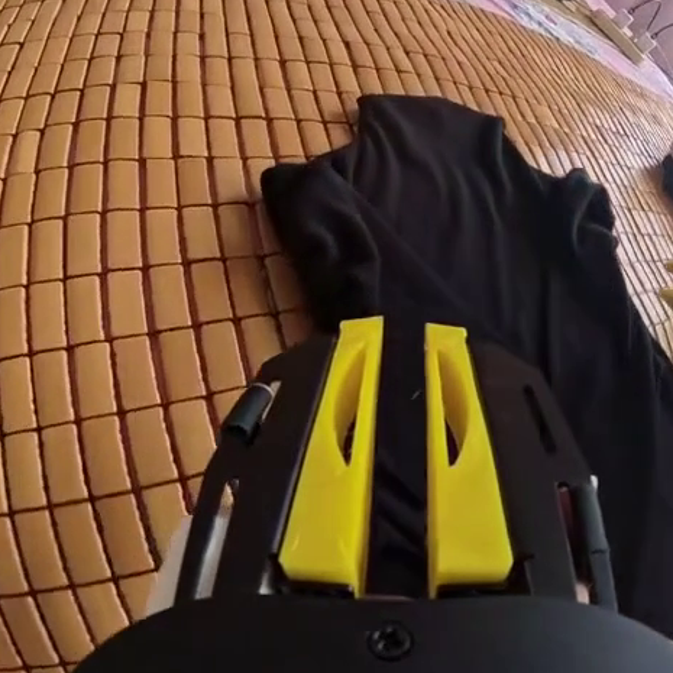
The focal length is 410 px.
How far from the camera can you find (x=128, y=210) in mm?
233

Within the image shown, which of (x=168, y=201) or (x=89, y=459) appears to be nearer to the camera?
(x=89, y=459)

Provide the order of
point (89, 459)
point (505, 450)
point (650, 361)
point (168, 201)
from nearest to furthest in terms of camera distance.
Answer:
1. point (505, 450)
2. point (89, 459)
3. point (168, 201)
4. point (650, 361)

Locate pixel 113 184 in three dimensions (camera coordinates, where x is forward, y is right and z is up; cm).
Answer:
(23.3, -14.6, 9.4)

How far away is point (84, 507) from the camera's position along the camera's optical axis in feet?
0.58

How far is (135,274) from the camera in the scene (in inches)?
8.78

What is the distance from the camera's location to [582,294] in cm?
31.1

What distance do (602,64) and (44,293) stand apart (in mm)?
981

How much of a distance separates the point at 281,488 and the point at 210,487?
1.5cm

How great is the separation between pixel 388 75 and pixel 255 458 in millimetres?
393

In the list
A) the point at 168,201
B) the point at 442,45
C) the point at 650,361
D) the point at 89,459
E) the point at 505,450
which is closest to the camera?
the point at 505,450

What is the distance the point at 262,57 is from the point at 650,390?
457 millimetres

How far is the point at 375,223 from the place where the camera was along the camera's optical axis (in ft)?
0.89

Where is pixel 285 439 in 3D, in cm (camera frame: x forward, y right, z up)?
(8.4, -1.1, -2.1)

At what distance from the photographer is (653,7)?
1.00 meters

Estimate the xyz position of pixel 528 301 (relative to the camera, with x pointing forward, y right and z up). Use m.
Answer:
(0.302, 0.155, 0.027)

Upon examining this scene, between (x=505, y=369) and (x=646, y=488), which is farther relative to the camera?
(x=646, y=488)

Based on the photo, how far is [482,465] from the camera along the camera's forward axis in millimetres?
74

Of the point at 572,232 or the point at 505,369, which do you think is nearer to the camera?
the point at 505,369

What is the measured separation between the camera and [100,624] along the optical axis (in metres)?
0.16

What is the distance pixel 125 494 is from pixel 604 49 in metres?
1.13

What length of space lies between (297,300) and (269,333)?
2.8cm

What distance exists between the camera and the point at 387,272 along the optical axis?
0.864 ft
